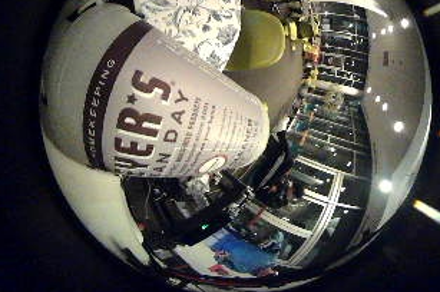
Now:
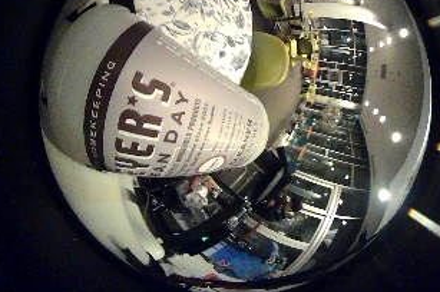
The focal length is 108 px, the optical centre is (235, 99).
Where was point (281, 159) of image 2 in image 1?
[282, 144]
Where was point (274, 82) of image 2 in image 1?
[269, 61]
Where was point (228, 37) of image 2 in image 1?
[213, 11]
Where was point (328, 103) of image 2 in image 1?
[331, 89]
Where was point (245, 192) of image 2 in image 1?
[247, 177]
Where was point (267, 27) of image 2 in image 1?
[262, 8]
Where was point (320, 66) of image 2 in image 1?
[321, 50]
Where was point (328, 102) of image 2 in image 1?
[331, 87]
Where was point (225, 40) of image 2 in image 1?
[210, 14]
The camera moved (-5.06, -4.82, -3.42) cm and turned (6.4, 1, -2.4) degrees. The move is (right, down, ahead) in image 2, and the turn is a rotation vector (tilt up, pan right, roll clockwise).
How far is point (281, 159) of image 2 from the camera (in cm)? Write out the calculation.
Match in image 1: (282, 144)
Lens distortion: too large to triangulate
Depth ≈ 124.3 cm
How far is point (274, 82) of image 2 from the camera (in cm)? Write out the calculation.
Match in image 1: (269, 61)
Lens distortion: small
Without the rotation = (269, 61) rotated by (-6.4, -1, 2.4) degrees = (267, 76)
Shift in x = 267 - 274 = -7 px, too small to triangulate
Depth ≈ 78.3 cm
